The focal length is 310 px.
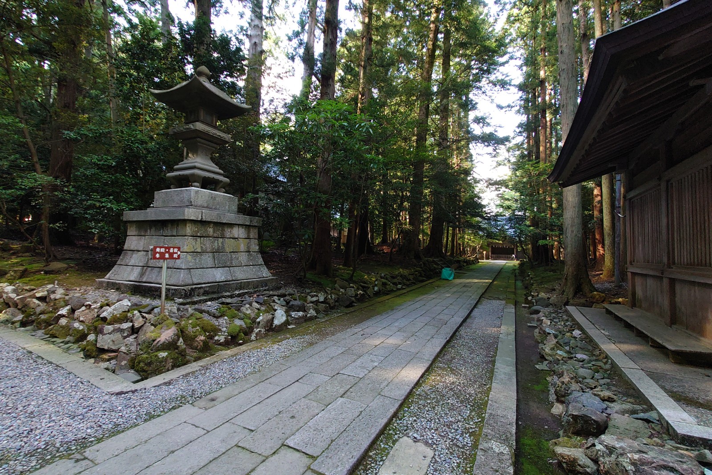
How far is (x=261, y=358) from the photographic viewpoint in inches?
136

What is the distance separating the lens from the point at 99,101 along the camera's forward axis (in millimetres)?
9320

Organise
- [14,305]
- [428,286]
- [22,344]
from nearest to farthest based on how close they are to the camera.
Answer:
[22,344]
[14,305]
[428,286]

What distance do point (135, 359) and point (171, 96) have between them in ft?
14.5

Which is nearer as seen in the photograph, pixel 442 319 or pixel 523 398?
pixel 523 398

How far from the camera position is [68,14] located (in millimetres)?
5875

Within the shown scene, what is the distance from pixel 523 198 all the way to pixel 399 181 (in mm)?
6141

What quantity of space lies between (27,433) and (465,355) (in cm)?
397

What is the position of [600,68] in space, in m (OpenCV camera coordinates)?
(1.79, -1.24, 2.25)

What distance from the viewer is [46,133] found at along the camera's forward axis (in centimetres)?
783

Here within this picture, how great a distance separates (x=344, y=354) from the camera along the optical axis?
363 centimetres

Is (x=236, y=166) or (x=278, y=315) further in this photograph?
(x=236, y=166)

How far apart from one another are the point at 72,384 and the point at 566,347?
542 centimetres

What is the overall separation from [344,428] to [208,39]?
9.25m

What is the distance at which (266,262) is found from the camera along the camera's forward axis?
8477mm

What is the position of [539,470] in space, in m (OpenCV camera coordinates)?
(1.14, 1.44, 1.90)

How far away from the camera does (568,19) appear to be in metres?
6.72

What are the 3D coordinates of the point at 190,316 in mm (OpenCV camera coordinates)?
(-2094, 1000, 3865)

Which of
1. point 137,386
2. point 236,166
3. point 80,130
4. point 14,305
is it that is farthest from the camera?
point 236,166

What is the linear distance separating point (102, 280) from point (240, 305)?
2.44 metres

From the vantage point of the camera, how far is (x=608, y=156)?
4.72 meters

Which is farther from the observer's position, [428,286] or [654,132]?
[428,286]

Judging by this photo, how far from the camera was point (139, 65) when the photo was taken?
23.0 ft
